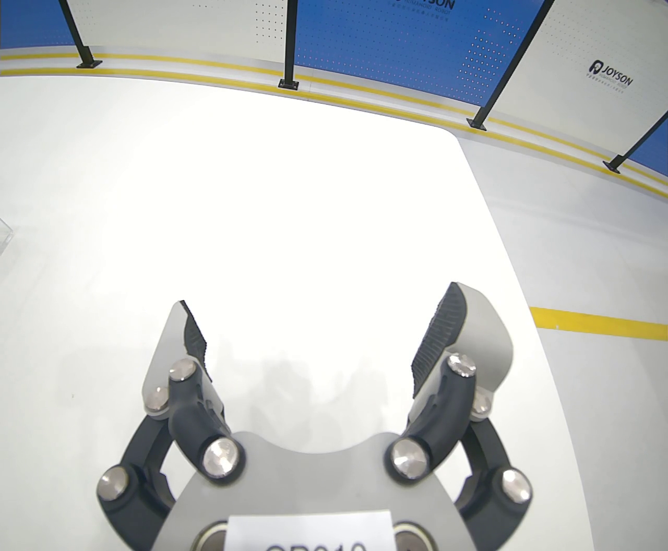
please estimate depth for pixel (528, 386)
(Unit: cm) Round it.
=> 22 centimeters.
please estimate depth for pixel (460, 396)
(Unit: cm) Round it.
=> 7 centimeters.
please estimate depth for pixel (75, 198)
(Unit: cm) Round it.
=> 25 centimeters.
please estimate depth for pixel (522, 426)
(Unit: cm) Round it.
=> 20 centimeters.
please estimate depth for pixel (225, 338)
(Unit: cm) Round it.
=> 20 centimeters.
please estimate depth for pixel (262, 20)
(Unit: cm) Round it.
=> 132 centimeters.
